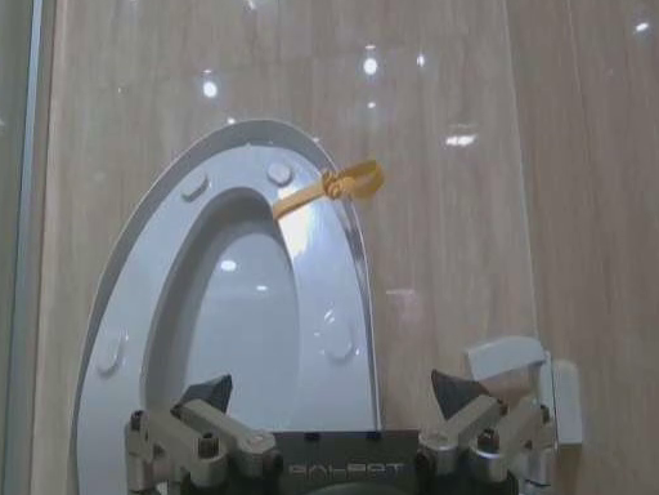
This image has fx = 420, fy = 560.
Pixel <66, 389> is how far from the camera, in centimeters? Tell me briefly. -> The camera is 83.9 cm from pixel <66, 389>.
How far away from the viewer does pixel <301, 147> sit, in centimeters? Tell me briefly. -> Around 60.5 cm.
How far does pixel <399, 387> lie from the point of view of this shot, in centimeters? Tell me briefly. -> Somewhere near 77.0 cm.
What is the Euclidean distance between pixel <500, 66> and pixel <66, 389>, in centimeters? Tell me briefly. -> Straight line: 100.9 cm.
